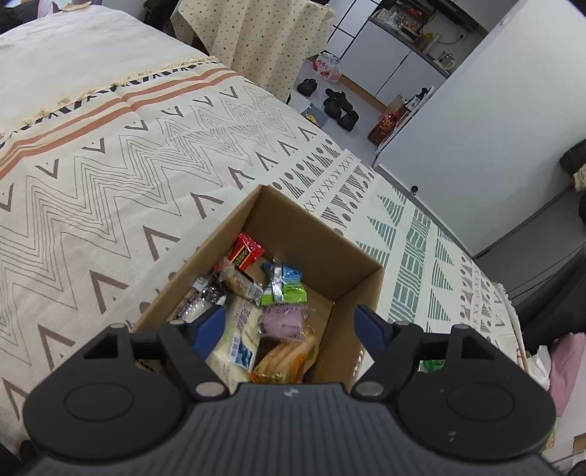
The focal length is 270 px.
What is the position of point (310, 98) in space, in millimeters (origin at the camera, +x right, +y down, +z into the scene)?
(144, -1036, 1737)

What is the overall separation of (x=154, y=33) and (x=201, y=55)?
0.717ft

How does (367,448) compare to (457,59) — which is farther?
(457,59)

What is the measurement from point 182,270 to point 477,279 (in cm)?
67.9

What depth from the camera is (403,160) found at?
1456mm

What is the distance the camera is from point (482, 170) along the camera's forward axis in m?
1.21

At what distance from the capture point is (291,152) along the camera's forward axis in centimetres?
50.2

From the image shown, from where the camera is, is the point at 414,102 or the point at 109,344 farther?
the point at 414,102

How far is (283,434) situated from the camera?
45 millimetres

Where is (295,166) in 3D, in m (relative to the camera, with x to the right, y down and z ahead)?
(0.009, -0.140, 0.481)

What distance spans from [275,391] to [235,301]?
19.3 centimetres

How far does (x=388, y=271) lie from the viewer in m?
0.44

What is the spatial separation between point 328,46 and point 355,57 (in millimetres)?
631

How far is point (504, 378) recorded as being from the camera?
0.05 metres

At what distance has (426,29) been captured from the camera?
1.86 metres

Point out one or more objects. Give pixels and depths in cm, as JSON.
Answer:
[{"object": "pink round snack", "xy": [283, 322], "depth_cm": 24.1}, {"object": "red packet", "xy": [244, 251], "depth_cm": 29.5}, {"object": "open cardboard box", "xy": [322, 234], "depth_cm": 26.8}]

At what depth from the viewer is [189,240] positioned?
0.29m

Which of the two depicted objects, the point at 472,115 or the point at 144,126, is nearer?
the point at 144,126
